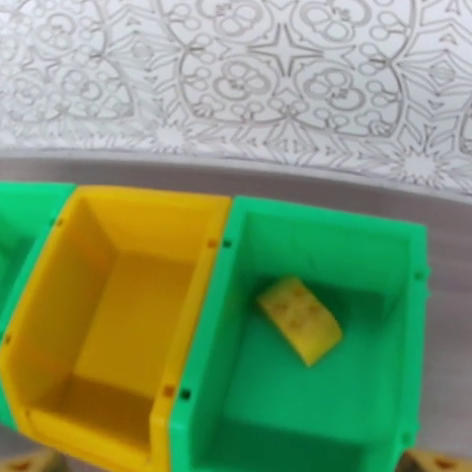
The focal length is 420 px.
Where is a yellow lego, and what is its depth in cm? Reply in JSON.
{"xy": [307, 323], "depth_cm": 26.7}
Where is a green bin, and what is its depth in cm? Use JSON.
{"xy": [279, 440], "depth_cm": 25.4}
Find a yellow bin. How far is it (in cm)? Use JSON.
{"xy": [93, 353], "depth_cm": 29.9}
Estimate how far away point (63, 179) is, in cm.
40.2
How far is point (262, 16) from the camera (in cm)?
25.7
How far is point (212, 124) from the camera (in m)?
0.37
